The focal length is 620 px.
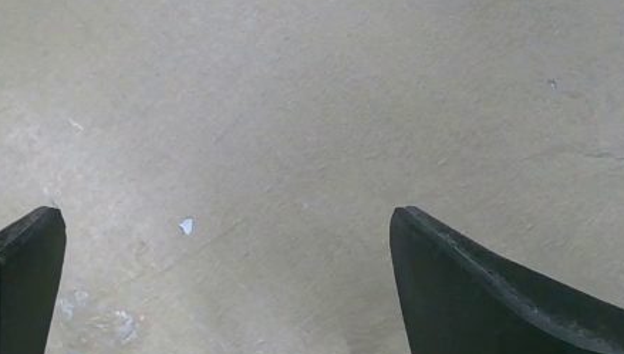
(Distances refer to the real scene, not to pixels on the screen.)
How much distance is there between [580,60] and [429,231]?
0.419ft

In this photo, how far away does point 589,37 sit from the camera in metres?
0.223

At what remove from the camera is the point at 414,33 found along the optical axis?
0.229 metres

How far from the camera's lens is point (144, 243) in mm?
233

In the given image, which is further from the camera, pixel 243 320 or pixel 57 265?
pixel 243 320

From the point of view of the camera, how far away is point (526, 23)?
0.739ft

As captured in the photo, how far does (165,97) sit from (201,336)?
0.092 meters

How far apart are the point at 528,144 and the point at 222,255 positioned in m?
0.114

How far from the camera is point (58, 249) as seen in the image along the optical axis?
0.459 ft

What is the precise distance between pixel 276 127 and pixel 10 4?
12.7 centimetres

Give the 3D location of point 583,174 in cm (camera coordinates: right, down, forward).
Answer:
(9.0, -0.1, 22.0)

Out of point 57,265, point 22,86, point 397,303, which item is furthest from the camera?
point 22,86

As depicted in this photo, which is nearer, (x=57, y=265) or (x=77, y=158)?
(x=57, y=265)

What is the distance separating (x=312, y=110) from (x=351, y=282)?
64mm

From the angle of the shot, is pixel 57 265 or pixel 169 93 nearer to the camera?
pixel 57 265

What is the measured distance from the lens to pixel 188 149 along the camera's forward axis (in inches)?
9.20

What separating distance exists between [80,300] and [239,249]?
0.067m

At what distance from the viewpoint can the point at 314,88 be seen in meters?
0.231

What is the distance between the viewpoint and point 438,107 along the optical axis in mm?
226

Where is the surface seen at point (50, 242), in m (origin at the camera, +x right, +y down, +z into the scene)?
(-0.058, 0.015, 0.132)

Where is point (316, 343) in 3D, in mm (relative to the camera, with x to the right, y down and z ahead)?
(1, 59, 223)

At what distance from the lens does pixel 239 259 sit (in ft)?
0.750

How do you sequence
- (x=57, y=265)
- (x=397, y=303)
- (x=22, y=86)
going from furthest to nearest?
(x=22, y=86)
(x=397, y=303)
(x=57, y=265)
